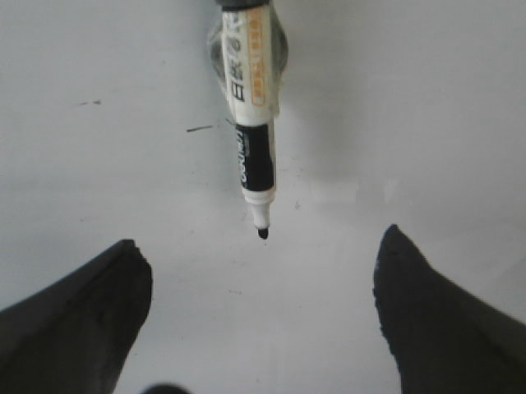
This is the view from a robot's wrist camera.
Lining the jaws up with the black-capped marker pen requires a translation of 0.3cm left and 6.9cm up.
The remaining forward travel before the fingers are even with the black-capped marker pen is 4.0cm.
